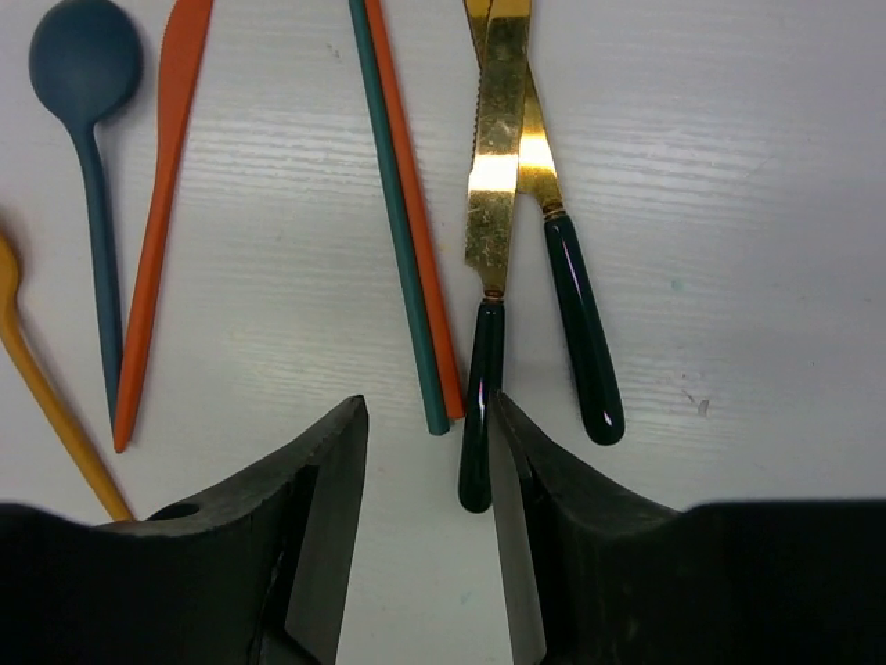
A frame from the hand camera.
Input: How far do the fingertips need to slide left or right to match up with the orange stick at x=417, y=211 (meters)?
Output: 0.004 m left
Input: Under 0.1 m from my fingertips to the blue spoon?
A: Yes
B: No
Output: B: No
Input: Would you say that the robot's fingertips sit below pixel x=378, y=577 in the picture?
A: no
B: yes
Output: A: no
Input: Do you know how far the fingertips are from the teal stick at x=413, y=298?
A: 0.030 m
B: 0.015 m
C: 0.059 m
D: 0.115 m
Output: C: 0.059 m
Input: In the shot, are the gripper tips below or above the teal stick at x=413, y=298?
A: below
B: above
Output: A: below
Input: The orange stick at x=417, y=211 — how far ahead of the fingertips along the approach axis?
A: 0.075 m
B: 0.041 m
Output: A: 0.075 m
